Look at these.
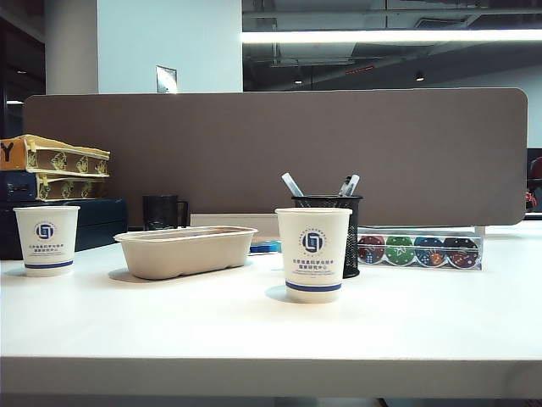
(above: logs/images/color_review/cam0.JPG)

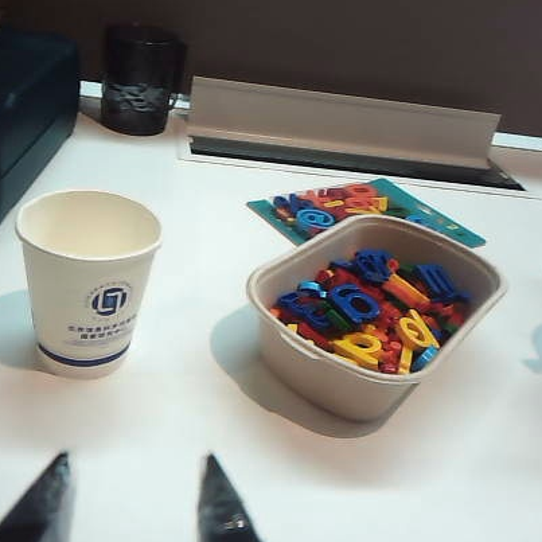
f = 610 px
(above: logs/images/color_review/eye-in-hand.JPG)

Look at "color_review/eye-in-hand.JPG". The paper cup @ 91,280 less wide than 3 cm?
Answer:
No.
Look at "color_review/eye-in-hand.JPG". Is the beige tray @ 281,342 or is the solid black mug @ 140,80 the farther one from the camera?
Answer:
The solid black mug.
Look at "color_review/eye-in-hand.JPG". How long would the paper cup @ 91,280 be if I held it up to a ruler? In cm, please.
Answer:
10.1 cm.
